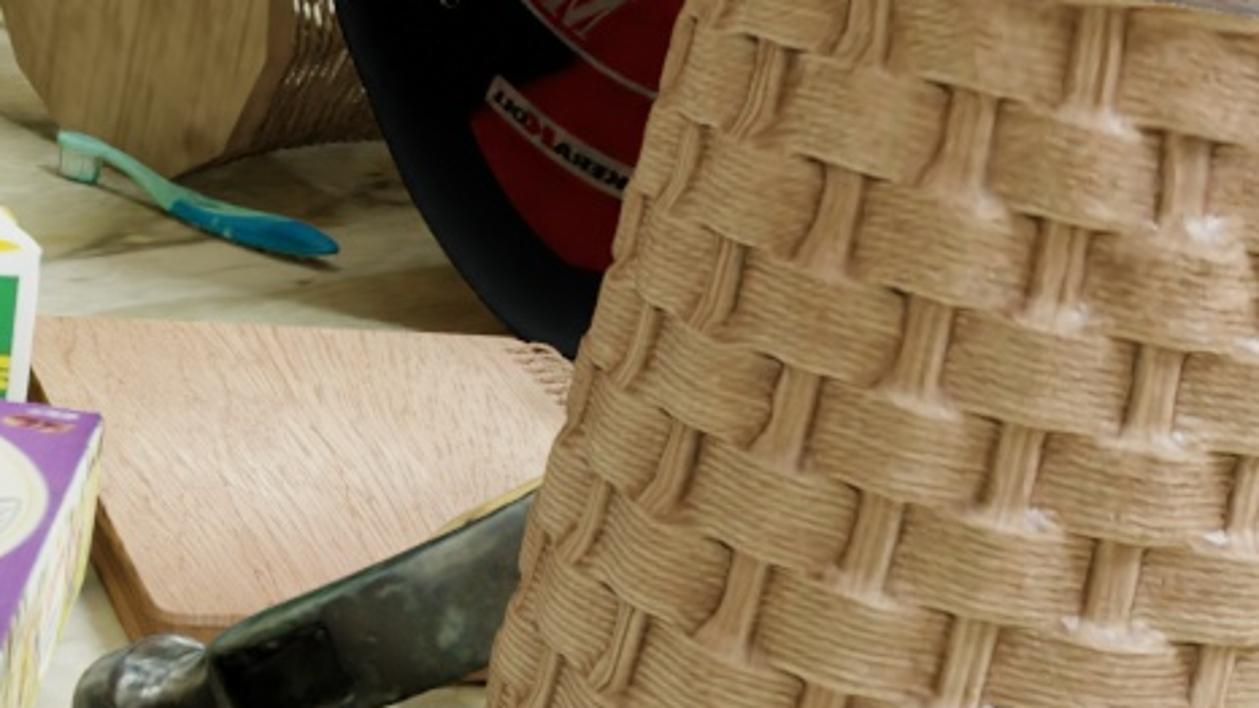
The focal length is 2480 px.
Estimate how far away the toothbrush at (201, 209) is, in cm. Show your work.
Opposite edges: (56, 144), (337, 255)
Actual size parallel to the image plane: about 11.1 cm
Size in pixels = sqrt((337 - 56)^2 + (255 - 144)^2) = 302 px
Distance from the camera = focal length * actual size / size in pixels = 2480 * 11.1 / 302 = 91.2 cm
